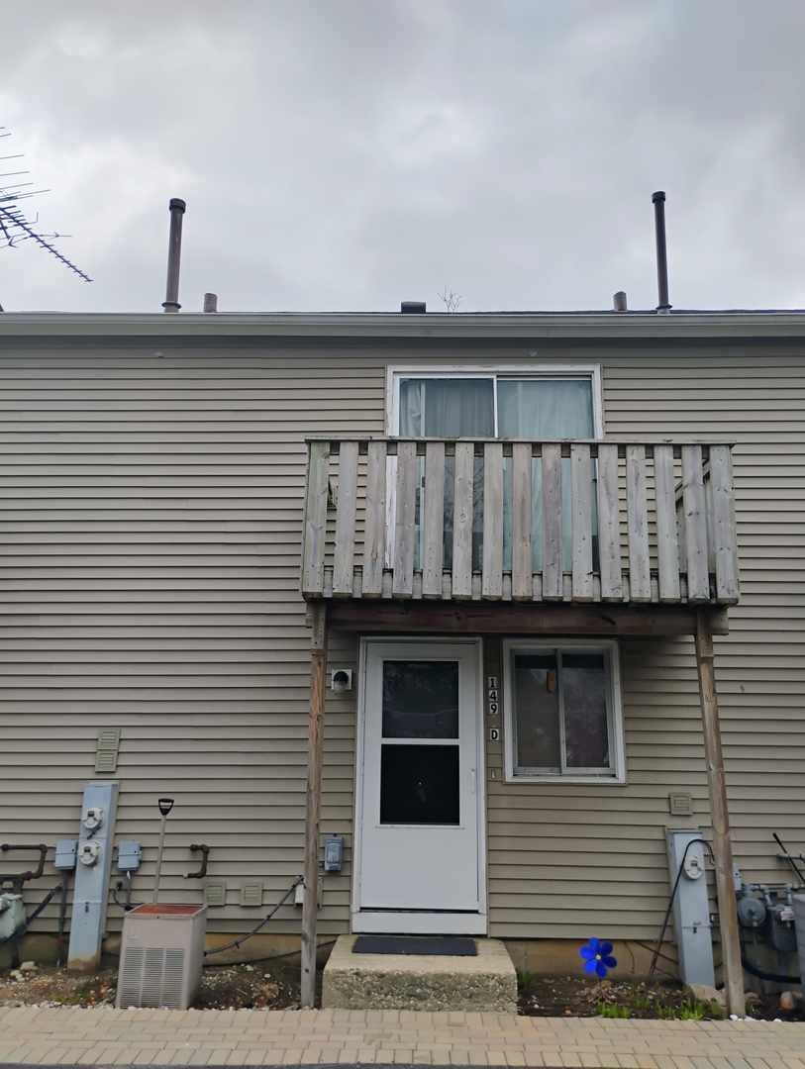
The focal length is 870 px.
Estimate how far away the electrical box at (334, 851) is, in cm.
665.2
